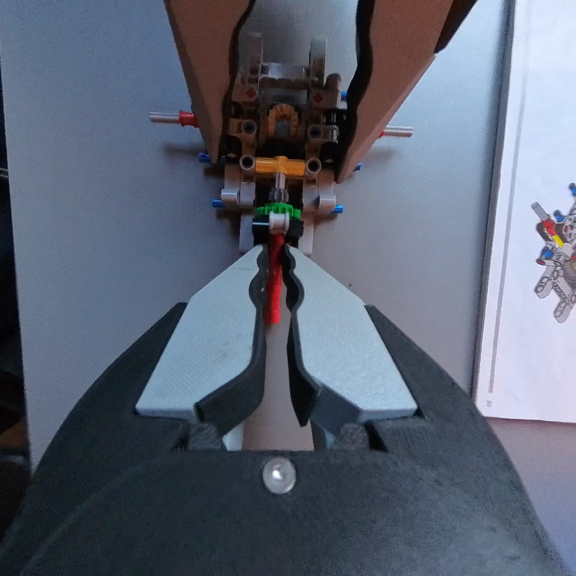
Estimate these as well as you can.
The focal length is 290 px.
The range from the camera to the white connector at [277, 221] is 0.132 metres.
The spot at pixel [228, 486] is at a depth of 0.049 metres.
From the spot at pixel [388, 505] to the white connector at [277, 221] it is 0.109 metres.
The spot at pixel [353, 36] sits 0.156 metres from the camera.
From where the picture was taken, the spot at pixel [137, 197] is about 0.163 metres away.
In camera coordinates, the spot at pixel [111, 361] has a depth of 0.172 metres.
